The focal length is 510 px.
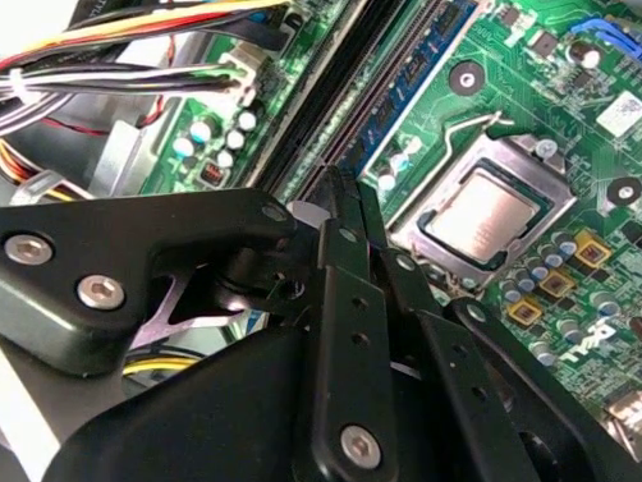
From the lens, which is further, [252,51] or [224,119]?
[224,119]

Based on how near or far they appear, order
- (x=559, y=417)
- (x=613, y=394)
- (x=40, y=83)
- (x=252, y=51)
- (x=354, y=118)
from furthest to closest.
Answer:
(x=613, y=394) > (x=354, y=118) > (x=252, y=51) > (x=40, y=83) > (x=559, y=417)

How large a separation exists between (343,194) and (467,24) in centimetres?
7.0

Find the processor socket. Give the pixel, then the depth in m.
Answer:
[486,216], 0.194 m

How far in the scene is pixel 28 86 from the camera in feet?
0.43

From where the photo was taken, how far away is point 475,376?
92 mm

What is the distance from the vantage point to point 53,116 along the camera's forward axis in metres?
0.21

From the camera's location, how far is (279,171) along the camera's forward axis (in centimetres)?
19.1

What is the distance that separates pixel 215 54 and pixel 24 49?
65mm

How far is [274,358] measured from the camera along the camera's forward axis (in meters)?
0.08

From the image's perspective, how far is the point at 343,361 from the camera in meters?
0.08

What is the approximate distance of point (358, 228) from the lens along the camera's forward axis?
13.7cm

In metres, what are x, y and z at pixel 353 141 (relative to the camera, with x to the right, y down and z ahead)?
(0.012, -0.037, 0.186)

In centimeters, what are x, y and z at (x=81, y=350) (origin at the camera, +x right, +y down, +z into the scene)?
(-3.4, 1.5, 7.0)

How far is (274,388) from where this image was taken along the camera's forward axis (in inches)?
3.08

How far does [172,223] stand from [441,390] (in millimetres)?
59

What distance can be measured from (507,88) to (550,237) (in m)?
0.06

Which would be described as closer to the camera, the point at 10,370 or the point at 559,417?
the point at 10,370
